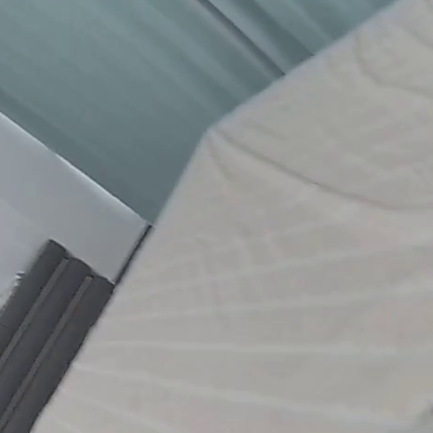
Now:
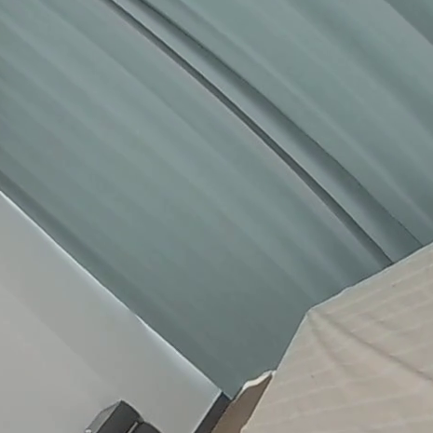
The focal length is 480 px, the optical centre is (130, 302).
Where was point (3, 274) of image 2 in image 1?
out of view
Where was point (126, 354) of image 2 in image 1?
[49, 193]
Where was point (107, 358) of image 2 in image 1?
[32, 200]
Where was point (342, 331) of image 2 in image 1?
[230, 142]
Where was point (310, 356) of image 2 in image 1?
[203, 169]
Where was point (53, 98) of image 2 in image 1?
out of view
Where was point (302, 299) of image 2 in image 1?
[206, 121]
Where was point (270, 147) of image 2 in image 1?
out of view
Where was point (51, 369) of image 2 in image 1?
out of view
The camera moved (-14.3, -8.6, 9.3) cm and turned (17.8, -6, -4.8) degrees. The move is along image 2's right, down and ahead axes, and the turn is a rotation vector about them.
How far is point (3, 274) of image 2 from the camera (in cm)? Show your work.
Match in image 1: out of view, so can't triangulate
Estimated depth: about 283.4 cm
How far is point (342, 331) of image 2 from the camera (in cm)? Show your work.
Match in image 1: (230, 142)
Lens distortion: too large to triangulate
Estimated depth: about 132.4 cm
